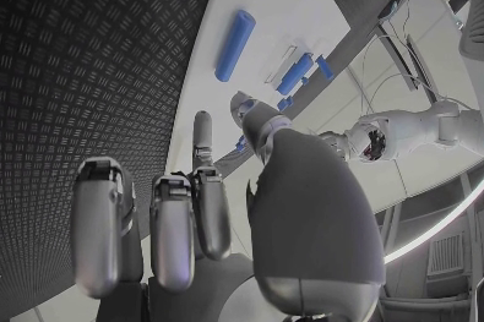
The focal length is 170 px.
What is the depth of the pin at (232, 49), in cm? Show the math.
True size ≈ 4.5 cm
Edges: (220, 79), (248, 13)
Size in pixels = sqrt((248 - 220)^2 + (79 - 13)^2) = 72 px
Depth = focal length * true size / size in pixels = 170 * 4.5 / 72 = 10.6 cm
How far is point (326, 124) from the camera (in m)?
1.41
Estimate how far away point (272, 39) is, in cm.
15.1
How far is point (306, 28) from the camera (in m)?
0.17
